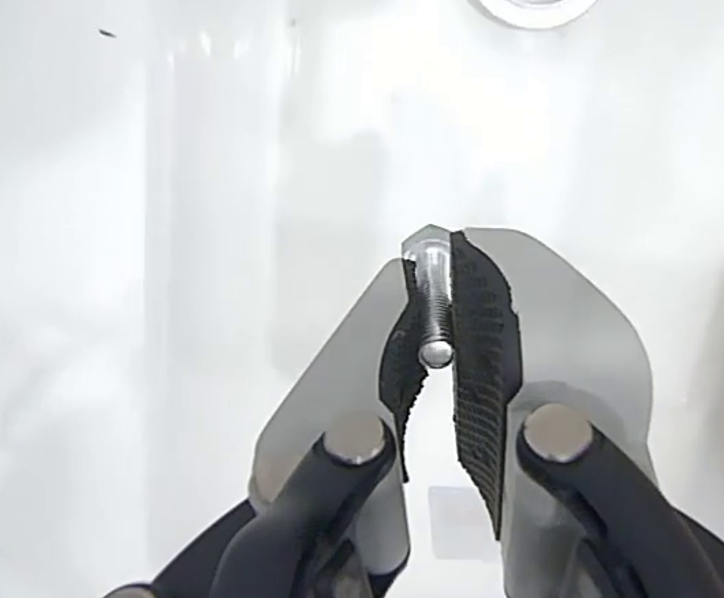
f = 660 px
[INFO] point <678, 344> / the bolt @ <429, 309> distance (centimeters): 16.3
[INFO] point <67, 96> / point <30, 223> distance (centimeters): 4.3
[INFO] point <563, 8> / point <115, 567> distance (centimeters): 26.8
